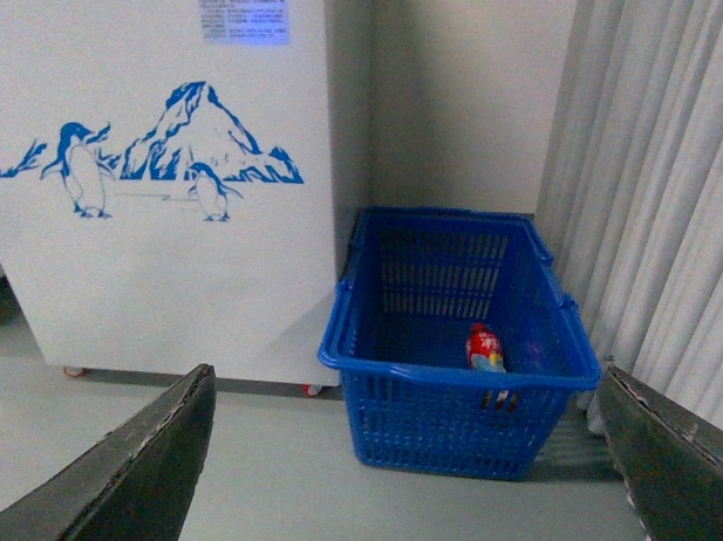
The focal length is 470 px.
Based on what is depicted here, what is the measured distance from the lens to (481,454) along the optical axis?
27.04 inches

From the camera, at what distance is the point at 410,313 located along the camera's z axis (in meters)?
0.997

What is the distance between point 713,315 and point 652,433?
0.533 metres

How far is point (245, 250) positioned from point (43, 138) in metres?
0.289

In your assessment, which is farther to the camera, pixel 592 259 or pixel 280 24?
pixel 592 259

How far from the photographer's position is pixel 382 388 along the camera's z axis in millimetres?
626

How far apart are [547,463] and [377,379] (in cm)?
35.1

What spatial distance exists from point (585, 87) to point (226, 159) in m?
0.582

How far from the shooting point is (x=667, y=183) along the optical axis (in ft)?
1.876

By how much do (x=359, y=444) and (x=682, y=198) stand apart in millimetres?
544

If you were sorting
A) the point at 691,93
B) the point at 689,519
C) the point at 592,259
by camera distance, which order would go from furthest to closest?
the point at 592,259, the point at 691,93, the point at 689,519

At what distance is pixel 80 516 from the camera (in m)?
0.061

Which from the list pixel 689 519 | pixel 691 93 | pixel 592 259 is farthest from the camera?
pixel 592 259

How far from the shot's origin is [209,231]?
65.7 cm

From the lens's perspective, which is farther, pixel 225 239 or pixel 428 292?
pixel 428 292

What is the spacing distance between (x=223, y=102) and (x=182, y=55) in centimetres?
6.6

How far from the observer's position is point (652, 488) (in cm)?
8.3

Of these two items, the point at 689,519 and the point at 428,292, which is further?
the point at 428,292

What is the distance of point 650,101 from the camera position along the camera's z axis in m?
0.608

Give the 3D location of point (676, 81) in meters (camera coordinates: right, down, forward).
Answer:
(0.371, -0.223, 0.545)

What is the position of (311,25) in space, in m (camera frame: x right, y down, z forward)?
(-0.055, -0.270, 0.515)

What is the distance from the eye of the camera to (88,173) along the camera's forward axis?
62.3 centimetres

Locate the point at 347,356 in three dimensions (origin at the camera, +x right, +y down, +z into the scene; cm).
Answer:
(-2.0, 12.0, 64.8)
